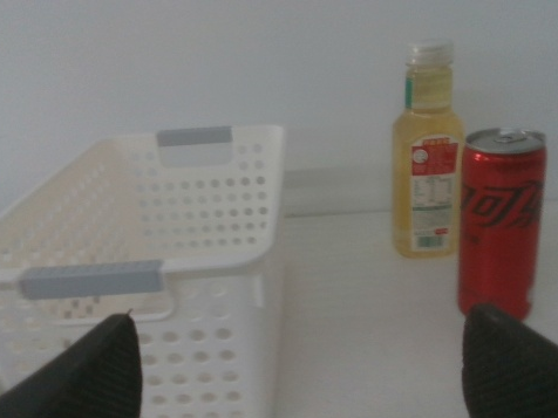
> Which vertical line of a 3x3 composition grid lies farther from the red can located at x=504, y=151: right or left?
left
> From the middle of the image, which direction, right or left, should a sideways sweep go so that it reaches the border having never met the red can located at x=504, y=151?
left
